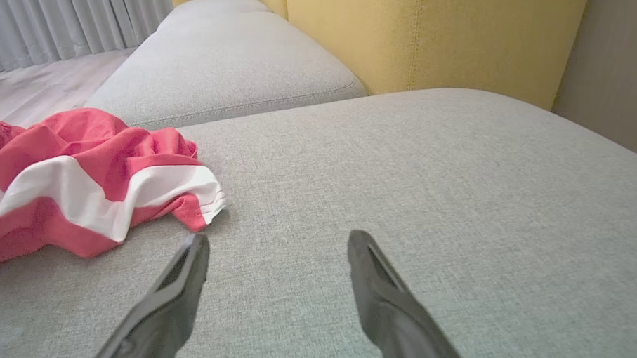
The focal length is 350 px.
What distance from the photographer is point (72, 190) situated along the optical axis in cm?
19.5

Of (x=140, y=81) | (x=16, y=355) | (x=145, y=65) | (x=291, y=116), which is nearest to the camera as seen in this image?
(x=16, y=355)

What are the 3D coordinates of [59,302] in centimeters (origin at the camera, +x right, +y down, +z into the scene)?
(-15.1, 7.1, 17.7)

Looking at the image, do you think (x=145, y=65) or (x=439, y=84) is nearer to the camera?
(x=439, y=84)

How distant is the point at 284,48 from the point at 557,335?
2.507 feet

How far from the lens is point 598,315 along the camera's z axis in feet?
0.589

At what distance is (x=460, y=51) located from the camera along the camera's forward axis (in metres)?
0.586

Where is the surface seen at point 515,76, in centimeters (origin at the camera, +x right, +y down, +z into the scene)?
(32.4, -16.7, 63.1)

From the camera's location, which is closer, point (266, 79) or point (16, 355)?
point (16, 355)

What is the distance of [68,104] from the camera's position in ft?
6.029

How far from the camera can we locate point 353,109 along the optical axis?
42.9 centimetres

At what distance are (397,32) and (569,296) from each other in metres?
0.508

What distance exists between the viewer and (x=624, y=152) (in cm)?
33.2

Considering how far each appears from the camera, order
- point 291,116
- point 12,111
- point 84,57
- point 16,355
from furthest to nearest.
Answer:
1. point 84,57
2. point 12,111
3. point 291,116
4. point 16,355

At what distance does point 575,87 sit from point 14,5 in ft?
13.124

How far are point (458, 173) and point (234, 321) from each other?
20.6 cm

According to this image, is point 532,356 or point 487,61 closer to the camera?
point 532,356

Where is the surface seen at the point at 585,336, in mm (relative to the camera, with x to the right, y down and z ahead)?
(127, 75, 170)

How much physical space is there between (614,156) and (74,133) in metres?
0.462

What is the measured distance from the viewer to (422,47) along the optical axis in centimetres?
58.6

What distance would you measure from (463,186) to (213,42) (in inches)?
32.06

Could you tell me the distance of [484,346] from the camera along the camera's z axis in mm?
166

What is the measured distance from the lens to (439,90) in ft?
1.651
